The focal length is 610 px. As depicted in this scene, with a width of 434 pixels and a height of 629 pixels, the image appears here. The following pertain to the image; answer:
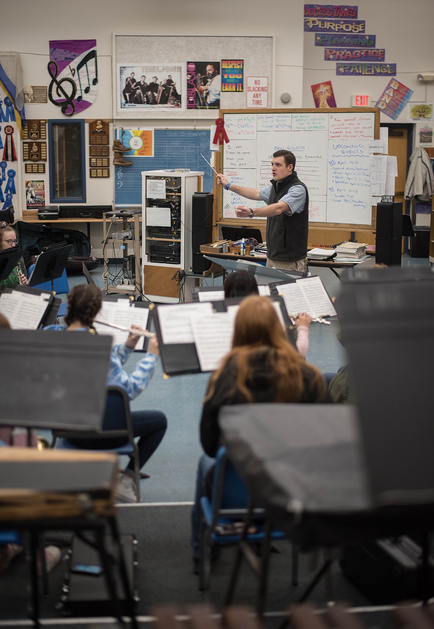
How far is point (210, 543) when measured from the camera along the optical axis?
2275 mm

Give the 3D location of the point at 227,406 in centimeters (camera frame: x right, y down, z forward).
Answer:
(3, 27, 176)

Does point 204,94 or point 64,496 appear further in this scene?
point 204,94

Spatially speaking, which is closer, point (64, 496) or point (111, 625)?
point (64, 496)

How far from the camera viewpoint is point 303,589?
7.98 feet

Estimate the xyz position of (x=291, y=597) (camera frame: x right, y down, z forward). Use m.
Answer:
(0.29, 1.12, 2.39)

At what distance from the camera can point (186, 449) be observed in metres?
3.79

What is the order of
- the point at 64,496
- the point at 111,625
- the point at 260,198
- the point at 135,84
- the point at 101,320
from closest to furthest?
1. the point at 64,496
2. the point at 111,625
3. the point at 101,320
4. the point at 260,198
5. the point at 135,84

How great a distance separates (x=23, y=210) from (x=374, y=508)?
9.00 meters

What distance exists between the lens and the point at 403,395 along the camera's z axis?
1.40 meters

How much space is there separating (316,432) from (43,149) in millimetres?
8757

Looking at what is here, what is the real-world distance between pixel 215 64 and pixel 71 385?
8003mm

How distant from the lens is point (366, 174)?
6469mm

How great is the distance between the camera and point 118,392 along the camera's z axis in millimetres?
2672

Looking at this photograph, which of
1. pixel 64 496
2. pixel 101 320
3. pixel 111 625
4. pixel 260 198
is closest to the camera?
pixel 64 496

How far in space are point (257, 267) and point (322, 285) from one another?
1.16 meters

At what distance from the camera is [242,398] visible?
2186 millimetres

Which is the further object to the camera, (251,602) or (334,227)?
(334,227)

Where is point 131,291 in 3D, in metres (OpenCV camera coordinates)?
(-1.08, -0.29, 7.70)

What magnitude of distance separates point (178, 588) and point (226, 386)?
89cm

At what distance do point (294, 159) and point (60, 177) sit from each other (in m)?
5.18

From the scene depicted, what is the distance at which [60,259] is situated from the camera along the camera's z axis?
17.3ft

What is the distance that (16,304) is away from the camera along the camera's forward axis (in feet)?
11.4
